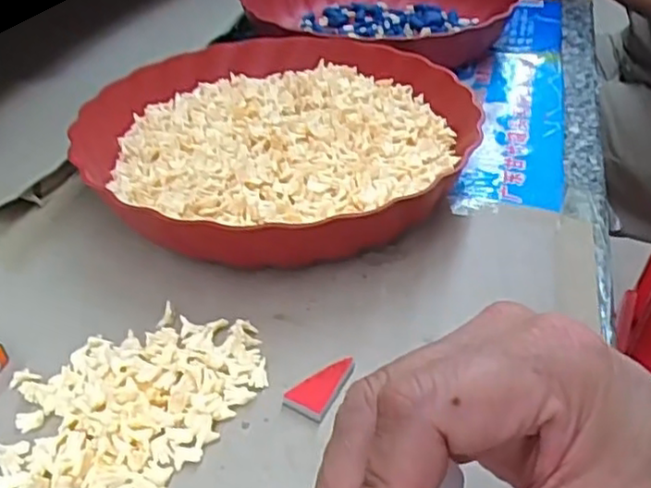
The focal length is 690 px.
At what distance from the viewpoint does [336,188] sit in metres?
0.411

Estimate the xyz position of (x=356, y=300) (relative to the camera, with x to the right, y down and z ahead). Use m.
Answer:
(0.016, 0.030, 0.359)

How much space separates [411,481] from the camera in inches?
6.21

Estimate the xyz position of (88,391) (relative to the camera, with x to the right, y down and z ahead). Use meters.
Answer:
(-0.102, 0.064, 0.297)

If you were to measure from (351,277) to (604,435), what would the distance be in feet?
0.695

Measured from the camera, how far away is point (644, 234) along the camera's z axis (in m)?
0.854

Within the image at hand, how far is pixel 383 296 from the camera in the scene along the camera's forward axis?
361mm

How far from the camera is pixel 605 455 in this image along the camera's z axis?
169 mm

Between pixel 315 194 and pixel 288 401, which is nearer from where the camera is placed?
pixel 288 401

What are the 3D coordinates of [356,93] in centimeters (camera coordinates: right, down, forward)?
(2.1, -10.3, 47.4)

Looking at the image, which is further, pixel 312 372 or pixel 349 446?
pixel 312 372

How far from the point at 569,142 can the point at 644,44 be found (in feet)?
1.360

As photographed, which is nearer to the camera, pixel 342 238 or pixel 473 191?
pixel 342 238

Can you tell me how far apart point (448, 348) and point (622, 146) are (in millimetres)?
693

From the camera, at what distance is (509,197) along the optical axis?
43.6cm

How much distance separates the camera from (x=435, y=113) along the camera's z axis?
46.4 centimetres

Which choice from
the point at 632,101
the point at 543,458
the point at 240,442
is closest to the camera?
the point at 543,458

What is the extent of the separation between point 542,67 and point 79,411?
47.0cm

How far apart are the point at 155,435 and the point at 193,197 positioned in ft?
0.484

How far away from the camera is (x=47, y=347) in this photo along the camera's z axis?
335 millimetres

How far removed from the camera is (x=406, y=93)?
0.480m

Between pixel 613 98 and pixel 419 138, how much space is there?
1.632 feet

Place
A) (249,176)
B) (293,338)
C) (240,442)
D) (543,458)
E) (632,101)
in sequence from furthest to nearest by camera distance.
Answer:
(632,101) → (249,176) → (293,338) → (240,442) → (543,458)
